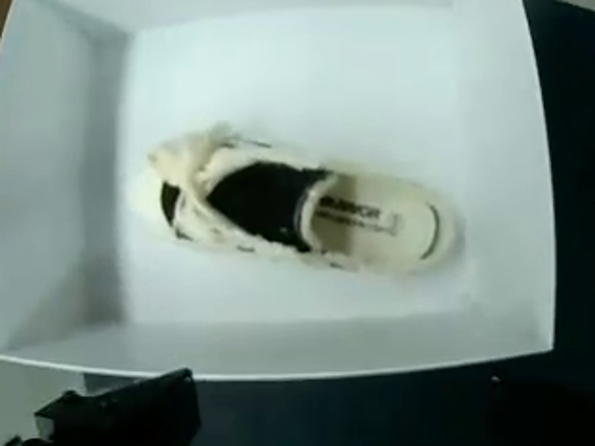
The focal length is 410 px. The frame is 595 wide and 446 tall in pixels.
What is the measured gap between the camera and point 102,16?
0.323 meters

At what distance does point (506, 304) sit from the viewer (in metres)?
0.257

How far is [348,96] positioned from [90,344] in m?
0.299

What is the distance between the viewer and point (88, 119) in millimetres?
366

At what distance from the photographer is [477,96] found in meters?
0.293

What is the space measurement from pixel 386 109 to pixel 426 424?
29.2cm

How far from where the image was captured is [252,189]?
0.283 meters

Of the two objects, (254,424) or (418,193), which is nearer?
(418,193)

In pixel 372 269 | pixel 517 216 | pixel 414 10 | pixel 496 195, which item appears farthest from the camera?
pixel 414 10

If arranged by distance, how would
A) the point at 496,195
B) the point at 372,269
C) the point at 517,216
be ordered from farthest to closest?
the point at 372,269, the point at 496,195, the point at 517,216

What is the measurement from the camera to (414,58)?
338 mm

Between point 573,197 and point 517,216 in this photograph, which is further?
point 573,197

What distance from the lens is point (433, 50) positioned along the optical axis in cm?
33.6

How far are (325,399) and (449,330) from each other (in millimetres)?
139

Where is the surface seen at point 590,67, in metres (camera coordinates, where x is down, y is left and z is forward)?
(-0.171, -0.304, 0.321)

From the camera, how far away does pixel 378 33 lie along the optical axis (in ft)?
1.120

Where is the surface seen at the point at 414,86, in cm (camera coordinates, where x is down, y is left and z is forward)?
(-12.4, -10.3, 33.7)

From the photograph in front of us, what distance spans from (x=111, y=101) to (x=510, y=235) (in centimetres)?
37.8

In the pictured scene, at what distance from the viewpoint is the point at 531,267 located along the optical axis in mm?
216

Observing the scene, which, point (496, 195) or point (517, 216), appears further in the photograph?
point (496, 195)

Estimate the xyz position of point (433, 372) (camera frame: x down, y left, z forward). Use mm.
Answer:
(135, -121, 331)

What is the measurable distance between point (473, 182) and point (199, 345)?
256 mm

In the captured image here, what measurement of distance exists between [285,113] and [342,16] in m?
0.112
